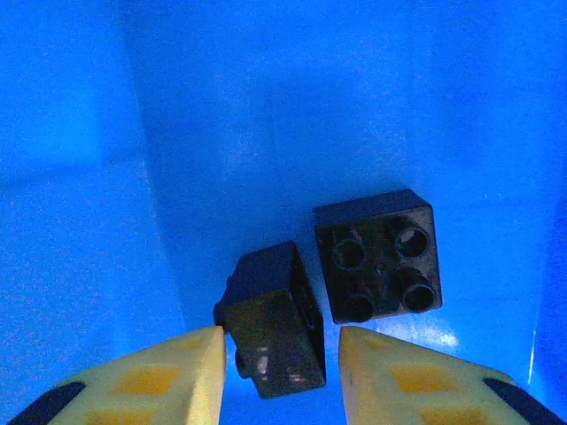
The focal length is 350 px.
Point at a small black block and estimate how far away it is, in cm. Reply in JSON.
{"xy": [268, 309], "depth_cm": 8.5}
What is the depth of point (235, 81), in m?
0.100
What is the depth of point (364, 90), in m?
0.099
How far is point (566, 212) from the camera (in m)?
0.106
